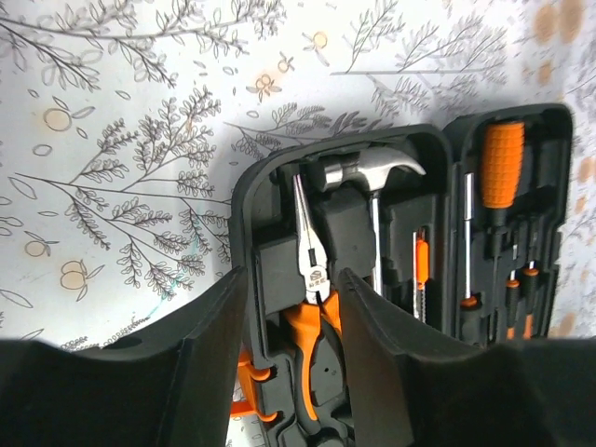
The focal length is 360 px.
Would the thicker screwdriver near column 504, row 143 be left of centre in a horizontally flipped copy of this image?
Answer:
Yes.
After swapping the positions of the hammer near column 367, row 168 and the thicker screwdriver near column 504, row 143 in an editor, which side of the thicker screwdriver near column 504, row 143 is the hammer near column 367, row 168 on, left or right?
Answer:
Right.
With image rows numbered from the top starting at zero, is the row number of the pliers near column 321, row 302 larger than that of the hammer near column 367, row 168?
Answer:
Yes.
